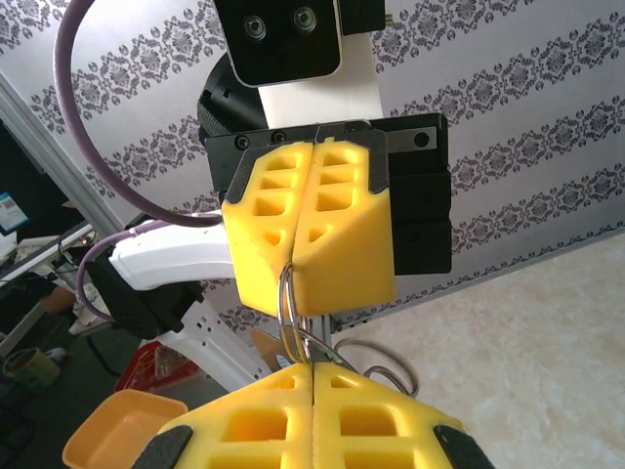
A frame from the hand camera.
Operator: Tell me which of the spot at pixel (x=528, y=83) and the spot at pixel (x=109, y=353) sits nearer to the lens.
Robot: The spot at pixel (x=528, y=83).
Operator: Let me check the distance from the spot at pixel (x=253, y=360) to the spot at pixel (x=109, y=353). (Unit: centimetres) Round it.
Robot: Approx. 268 centimeters.
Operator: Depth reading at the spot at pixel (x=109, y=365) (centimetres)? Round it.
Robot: Approx. 259 centimeters.
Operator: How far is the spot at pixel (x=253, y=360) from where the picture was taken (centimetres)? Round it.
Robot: Approx. 52 centimeters.
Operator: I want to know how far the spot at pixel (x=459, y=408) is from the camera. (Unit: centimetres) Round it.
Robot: Approx. 58 centimeters.
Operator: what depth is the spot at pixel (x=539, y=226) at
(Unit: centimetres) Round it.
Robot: Approx. 79 centimeters.
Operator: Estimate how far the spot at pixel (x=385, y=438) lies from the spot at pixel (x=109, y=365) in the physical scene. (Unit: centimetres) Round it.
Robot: Approx. 301 centimeters.
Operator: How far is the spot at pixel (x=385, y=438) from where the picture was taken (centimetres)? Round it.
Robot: Approx. 6 centimeters.
